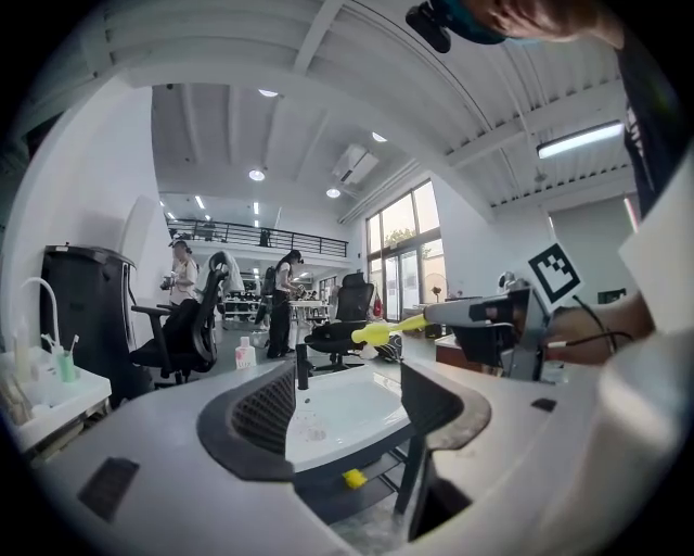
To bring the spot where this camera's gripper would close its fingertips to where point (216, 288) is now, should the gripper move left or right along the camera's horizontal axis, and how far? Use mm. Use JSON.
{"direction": "left", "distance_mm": 884}

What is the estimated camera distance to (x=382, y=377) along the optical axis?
65.2 cm

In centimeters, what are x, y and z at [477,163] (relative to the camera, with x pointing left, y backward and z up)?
(-185.1, -167.2, 164.3)

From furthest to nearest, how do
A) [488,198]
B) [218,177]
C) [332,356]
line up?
[218,177] → [488,198] → [332,356]

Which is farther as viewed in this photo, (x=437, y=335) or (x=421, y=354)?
(x=437, y=335)

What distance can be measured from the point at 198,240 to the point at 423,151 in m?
6.734

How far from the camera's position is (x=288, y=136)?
13.046 ft

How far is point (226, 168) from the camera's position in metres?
4.472

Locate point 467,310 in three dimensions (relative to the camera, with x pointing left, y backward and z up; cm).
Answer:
(-13.1, -15.4, -3.6)

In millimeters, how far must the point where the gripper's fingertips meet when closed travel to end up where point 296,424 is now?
562

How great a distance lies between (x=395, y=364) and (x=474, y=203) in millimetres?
2795

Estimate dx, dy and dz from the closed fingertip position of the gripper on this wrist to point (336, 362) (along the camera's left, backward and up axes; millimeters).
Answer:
(132, -1437, -813)

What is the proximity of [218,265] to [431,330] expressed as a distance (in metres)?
3.654

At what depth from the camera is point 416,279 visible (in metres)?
4.607

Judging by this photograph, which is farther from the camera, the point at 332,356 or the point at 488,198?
the point at 488,198

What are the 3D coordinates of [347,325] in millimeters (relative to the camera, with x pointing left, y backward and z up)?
(12, -1507, -454)

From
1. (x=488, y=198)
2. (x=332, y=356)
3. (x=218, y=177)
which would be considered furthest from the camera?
(x=218, y=177)

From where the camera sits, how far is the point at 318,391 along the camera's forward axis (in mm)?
539

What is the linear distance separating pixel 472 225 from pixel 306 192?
6045 mm

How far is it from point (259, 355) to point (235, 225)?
530.6 centimetres

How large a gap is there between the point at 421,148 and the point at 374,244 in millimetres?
4936

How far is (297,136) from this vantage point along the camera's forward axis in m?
4.029

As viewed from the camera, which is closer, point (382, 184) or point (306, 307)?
point (306, 307)

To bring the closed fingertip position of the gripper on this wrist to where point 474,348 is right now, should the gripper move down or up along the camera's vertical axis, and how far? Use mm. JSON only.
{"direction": "down", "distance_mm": 37}

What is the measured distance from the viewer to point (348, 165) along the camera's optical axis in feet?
14.576

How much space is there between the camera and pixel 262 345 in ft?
8.428

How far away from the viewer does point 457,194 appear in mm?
3225
